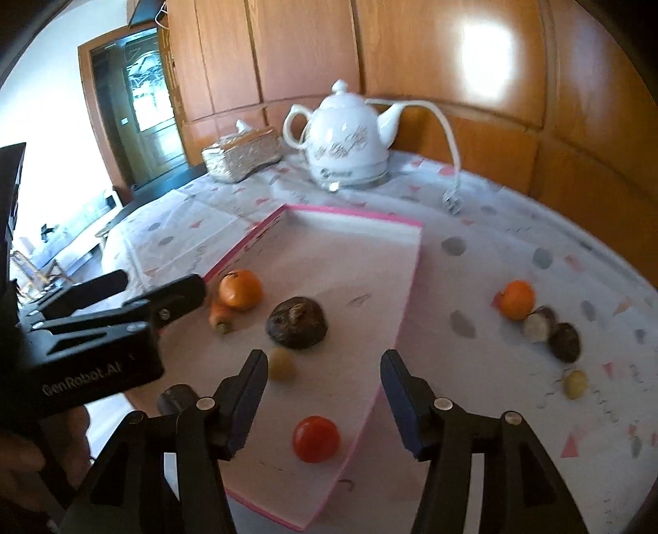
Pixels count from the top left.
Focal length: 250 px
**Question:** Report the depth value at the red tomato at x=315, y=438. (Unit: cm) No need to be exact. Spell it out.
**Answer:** Thirteen centimetres.

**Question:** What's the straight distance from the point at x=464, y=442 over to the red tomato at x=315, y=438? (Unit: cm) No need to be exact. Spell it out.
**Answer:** Nine centimetres.

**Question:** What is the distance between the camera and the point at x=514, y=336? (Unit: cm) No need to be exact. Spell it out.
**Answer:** Eighteen centimetres.

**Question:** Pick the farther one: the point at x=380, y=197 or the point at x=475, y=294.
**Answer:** The point at x=380, y=197.

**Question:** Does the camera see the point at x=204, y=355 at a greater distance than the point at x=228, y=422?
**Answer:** Yes.

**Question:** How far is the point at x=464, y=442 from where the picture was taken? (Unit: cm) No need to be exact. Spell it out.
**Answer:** Five centimetres.

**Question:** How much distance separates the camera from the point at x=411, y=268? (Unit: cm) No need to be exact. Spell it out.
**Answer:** Twenty-five centimetres.

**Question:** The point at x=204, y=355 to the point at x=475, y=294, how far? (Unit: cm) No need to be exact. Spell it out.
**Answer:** Twenty-six centimetres.

